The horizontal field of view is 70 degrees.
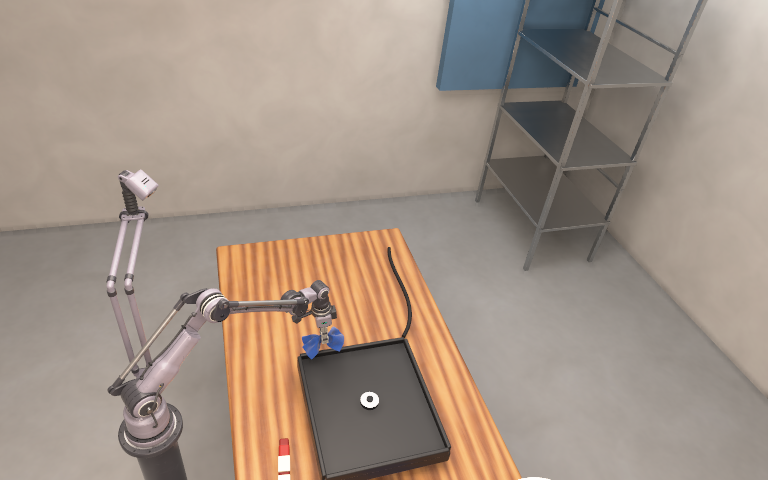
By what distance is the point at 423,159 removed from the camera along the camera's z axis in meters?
4.021

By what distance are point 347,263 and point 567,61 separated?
174.4cm

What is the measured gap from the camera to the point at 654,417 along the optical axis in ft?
9.239

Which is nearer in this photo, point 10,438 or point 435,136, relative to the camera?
point 10,438

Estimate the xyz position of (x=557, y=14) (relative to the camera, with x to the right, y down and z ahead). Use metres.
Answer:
(1.108, -1.440, 3.478)

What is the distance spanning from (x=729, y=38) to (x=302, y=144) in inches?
101.27

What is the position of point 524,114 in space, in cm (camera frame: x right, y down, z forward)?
(93.8, -83.8, 363.7)

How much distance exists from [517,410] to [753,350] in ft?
4.680

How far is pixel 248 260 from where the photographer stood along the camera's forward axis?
7.743 ft

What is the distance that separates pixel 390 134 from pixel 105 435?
2478 mm

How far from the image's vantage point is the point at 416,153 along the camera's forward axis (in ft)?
13.024

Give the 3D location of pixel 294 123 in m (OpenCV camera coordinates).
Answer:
(-0.583, -0.759, 3.549)

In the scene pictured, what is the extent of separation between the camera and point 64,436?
2435mm

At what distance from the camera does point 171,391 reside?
2.665 m

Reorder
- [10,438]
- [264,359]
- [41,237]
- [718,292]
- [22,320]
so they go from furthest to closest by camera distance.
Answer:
[41,237] > [718,292] > [22,320] > [10,438] > [264,359]

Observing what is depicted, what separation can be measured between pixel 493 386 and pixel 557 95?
7.422 feet

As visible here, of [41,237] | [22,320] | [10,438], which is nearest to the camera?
[10,438]

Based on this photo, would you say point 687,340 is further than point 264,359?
Yes

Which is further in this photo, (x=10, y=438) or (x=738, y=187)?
(x=738, y=187)

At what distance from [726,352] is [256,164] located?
313.3 cm

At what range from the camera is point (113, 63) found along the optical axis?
9.896ft

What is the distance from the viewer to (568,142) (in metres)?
3.032

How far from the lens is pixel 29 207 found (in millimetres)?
3401
